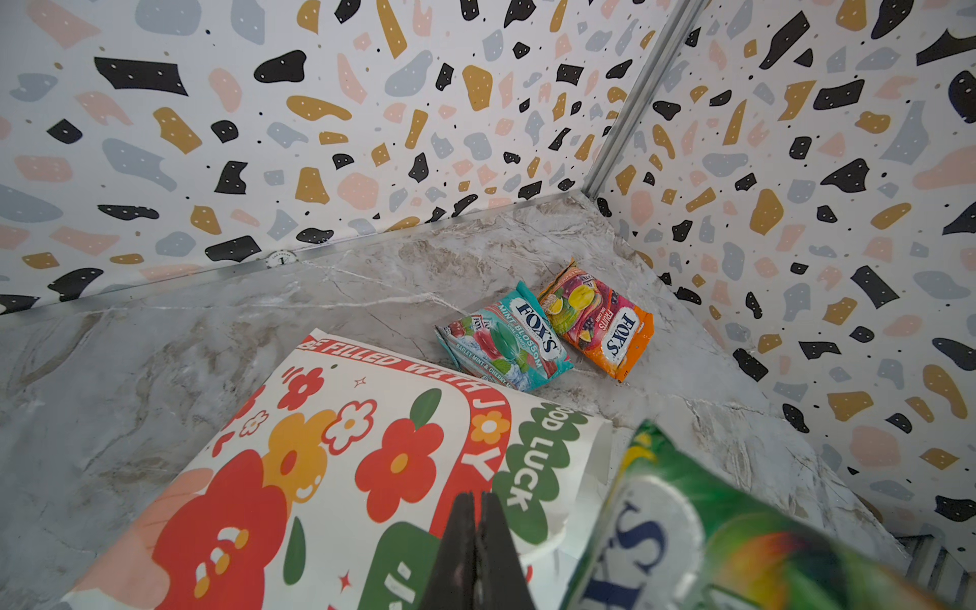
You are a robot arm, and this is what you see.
Operator: What's the z-distance of the teal packet at [503, 344] from the camera? (Unit: mm) Number only.
Robot: 428
Operator: In the real world, how wide is the orange packet at [595, 316]? (Unit: mm) Number only.
Robot: 161
Operator: How long would a straight line from the flower-printed paper bag at [303, 513] to the orange packet at [595, 316] be? (Unit: mm) Number only.
Robot: 421
